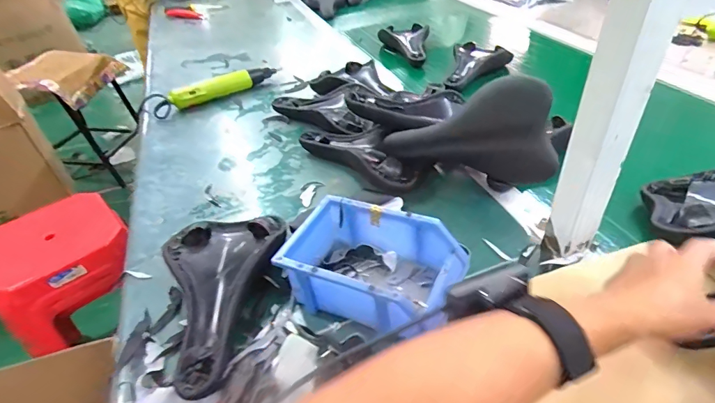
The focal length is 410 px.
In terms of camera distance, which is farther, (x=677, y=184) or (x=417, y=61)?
(x=417, y=61)

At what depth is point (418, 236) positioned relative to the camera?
465 millimetres

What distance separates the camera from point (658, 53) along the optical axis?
0.343 metres

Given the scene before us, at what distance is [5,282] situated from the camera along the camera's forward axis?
92.4 centimetres

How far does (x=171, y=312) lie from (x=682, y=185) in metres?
0.659

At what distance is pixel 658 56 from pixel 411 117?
1.272 feet

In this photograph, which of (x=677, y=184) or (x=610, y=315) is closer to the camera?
(x=610, y=315)

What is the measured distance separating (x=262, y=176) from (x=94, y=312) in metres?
1.083

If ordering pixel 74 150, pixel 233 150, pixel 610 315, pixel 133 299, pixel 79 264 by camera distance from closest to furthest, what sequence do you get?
pixel 610 315, pixel 133 299, pixel 233 150, pixel 79 264, pixel 74 150

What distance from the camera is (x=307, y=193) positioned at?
643 millimetres

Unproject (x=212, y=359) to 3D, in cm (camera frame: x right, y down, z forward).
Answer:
(-13.8, 15.1, 39.9)

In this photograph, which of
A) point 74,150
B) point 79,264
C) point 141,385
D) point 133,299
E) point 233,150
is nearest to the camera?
point 141,385

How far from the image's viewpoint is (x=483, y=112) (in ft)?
1.768

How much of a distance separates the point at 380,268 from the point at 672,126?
0.637m

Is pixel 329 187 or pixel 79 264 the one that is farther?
pixel 79 264

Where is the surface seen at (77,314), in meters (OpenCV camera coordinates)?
(-0.893, 0.363, 1.373)

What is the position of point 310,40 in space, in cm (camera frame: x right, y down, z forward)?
(-19.2, -66.6, 177.3)

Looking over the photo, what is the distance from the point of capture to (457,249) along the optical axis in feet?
1.483

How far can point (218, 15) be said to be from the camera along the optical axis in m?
1.663

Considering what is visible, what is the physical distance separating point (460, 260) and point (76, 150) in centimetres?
225.8

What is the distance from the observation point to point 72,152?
2097mm

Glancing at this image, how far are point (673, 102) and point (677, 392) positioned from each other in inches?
23.57

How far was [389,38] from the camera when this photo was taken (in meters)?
1.116
